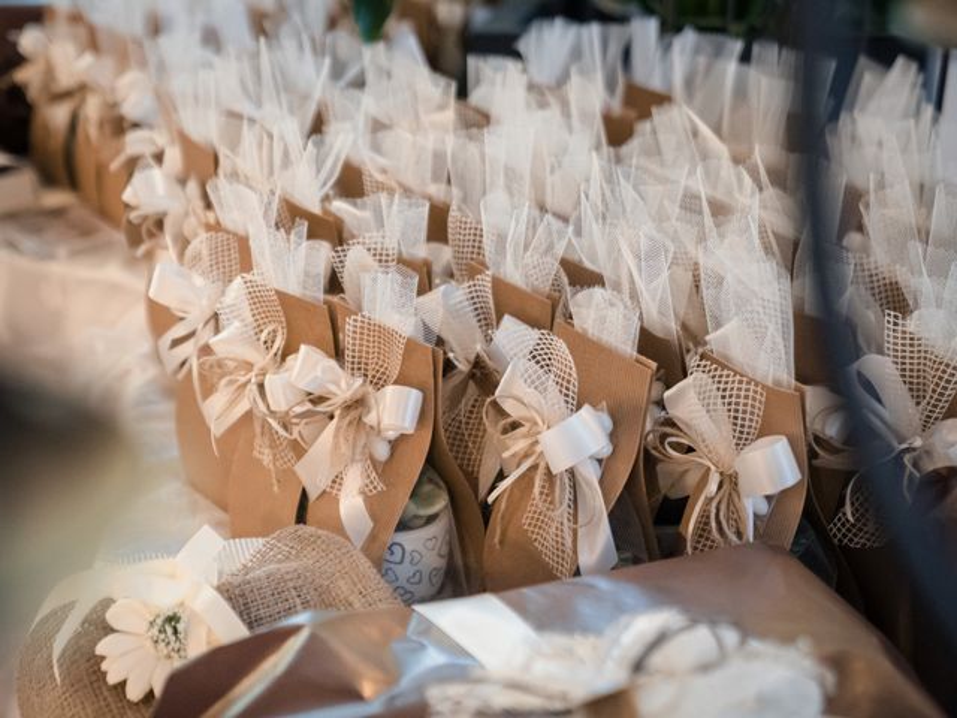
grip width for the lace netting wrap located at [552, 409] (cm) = 4.4
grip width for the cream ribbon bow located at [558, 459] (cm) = 7.5
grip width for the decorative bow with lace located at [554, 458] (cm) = 7.0
